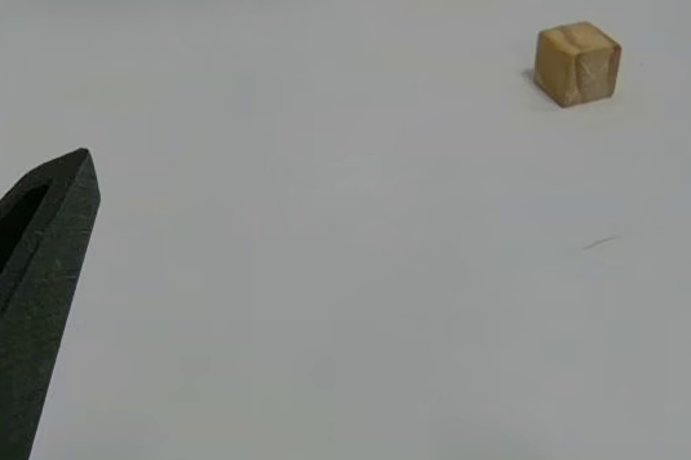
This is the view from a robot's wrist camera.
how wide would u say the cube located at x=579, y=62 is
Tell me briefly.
Around 1.4 inches, I'd say.

